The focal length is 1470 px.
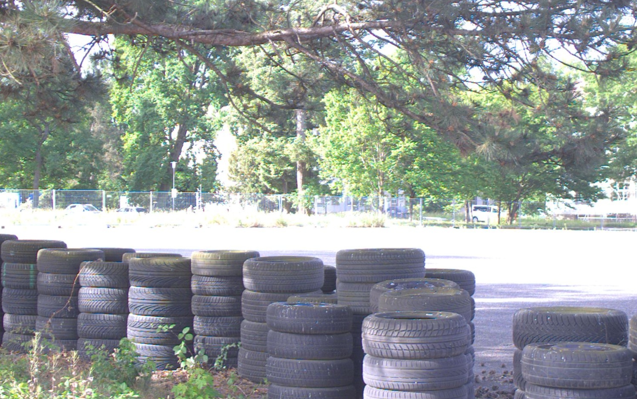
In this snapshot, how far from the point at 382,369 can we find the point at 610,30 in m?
3.06

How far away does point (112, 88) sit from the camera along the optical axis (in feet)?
50.9

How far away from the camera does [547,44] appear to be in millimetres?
10107

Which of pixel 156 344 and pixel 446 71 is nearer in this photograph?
pixel 446 71

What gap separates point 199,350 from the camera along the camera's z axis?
40.5 ft

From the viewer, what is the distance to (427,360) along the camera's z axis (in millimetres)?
8474

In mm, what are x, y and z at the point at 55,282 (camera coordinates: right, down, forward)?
(-2392, 746, 13377)

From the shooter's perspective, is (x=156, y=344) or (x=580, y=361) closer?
(x=580, y=361)

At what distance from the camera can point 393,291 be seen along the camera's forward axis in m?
10.1

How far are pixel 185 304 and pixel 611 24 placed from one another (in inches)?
169

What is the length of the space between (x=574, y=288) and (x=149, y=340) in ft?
46.1

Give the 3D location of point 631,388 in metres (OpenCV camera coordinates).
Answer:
(1.58, 0.94, 7.46)

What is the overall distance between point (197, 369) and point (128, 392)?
94.4 inches

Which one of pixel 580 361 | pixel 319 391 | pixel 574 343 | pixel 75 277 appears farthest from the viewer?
pixel 75 277

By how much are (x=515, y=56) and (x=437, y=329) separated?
8.41ft

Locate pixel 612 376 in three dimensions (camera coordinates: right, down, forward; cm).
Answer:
(147, 88, 737)

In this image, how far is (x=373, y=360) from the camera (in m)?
10.4

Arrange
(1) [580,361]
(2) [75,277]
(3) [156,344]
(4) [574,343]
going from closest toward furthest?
1. (1) [580,361]
2. (4) [574,343]
3. (3) [156,344]
4. (2) [75,277]

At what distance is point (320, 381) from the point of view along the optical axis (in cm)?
998

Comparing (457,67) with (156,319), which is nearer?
(457,67)

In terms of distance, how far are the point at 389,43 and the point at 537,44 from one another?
4.19 feet

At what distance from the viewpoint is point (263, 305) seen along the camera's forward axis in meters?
11.7

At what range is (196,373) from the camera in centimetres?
1219
